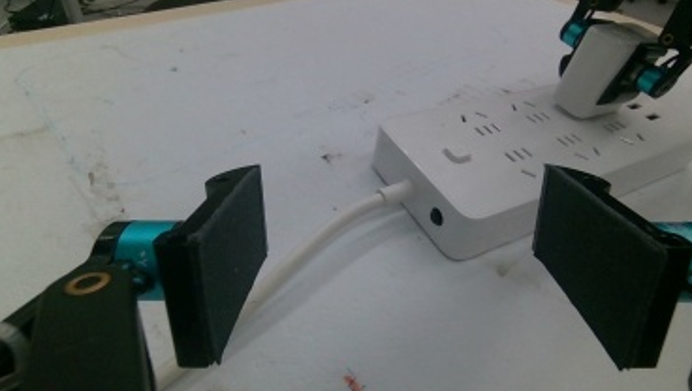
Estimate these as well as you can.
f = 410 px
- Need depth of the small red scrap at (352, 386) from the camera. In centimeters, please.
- 15.1 centimeters
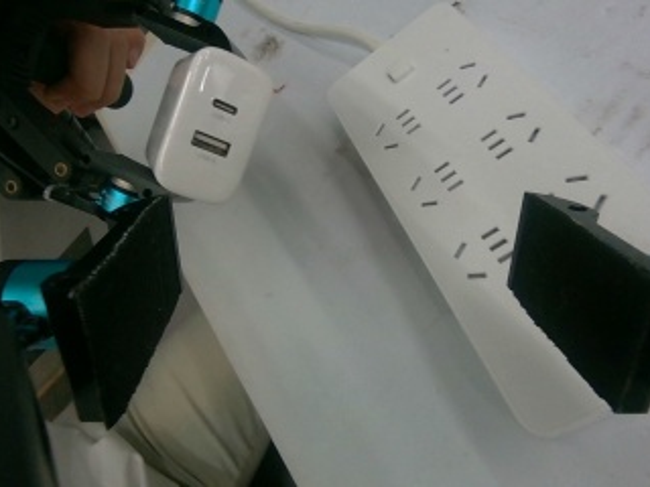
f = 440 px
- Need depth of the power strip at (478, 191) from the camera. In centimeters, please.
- 20.1 centimeters
